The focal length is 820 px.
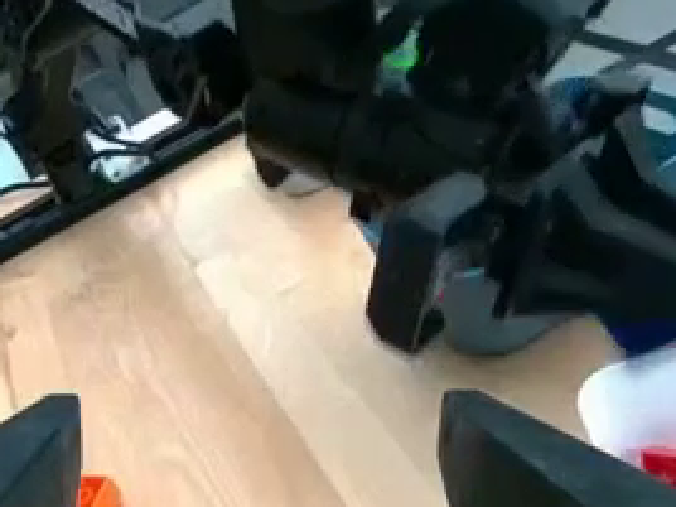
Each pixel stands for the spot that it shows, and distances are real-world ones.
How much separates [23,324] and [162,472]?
11.06 inches

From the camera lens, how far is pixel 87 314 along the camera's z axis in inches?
27.88

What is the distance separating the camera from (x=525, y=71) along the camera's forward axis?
1.000ft

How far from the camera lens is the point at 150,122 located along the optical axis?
98.5 centimetres

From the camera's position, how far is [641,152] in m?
0.320

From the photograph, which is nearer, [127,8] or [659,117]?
[127,8]

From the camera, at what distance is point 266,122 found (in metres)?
0.351

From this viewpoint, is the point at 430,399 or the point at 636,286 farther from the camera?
the point at 430,399

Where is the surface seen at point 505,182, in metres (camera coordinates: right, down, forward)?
(0.055, -0.024, 0.294)

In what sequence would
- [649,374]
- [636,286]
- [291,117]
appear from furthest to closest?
[649,374], [291,117], [636,286]

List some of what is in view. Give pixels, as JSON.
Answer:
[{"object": "red block", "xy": [674, 472]}]

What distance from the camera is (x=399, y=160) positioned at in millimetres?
320

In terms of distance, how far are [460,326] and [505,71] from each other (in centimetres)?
23.7

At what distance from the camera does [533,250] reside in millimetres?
302

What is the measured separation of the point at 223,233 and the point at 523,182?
0.483 meters

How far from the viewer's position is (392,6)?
12.87 inches

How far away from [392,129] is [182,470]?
0.985 ft

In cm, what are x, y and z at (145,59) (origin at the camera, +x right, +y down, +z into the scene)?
(-9.4, -9.4, 38.9)
